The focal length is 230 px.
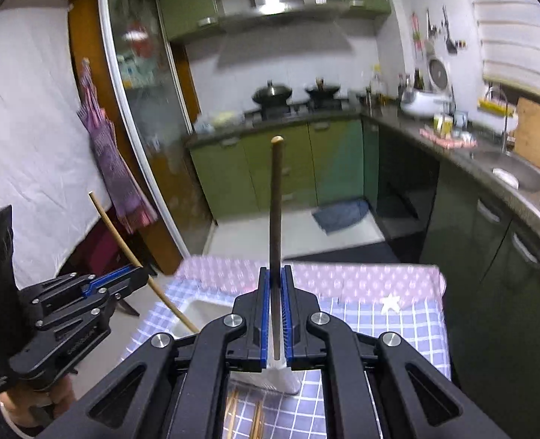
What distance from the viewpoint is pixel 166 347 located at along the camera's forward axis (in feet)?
0.211

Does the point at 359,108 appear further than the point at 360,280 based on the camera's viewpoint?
Yes

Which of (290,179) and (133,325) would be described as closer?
(133,325)

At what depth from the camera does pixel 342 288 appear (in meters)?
0.421

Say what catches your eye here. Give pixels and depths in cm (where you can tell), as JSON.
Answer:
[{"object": "darker chopstick", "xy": [275, 211]}, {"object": "holder", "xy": [198, 309], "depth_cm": 27.4}]

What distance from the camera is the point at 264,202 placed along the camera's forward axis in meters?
1.869

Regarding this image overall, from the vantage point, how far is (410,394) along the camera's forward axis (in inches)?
1.59

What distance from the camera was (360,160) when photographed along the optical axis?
1642mm

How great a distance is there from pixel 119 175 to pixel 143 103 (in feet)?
1.431

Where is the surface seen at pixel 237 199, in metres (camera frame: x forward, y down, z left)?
(1.847, -0.165, 0.266)

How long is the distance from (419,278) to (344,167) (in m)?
1.420

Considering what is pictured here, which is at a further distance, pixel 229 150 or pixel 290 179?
pixel 290 179

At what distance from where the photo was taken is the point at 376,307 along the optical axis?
36.7cm

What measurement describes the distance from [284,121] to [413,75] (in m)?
1.127

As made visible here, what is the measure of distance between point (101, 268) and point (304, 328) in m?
1.463

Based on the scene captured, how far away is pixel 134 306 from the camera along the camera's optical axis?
138.6 centimetres

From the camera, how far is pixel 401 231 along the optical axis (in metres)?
1.197

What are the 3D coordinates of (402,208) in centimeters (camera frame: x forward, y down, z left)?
(114.5, -6.2, -74.5)
